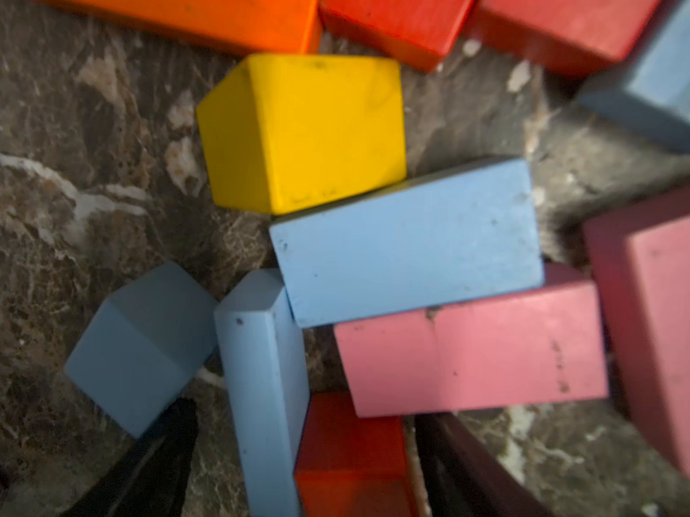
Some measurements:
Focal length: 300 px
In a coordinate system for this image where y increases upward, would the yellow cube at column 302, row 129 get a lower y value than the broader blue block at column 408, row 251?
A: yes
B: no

B

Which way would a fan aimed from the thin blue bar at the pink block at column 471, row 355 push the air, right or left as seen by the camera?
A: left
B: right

B

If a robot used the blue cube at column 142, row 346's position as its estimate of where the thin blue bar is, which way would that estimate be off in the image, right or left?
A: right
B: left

B

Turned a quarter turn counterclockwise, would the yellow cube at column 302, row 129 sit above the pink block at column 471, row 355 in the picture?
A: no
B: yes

A

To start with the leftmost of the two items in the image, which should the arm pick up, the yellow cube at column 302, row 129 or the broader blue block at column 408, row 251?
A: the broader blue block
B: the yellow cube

B

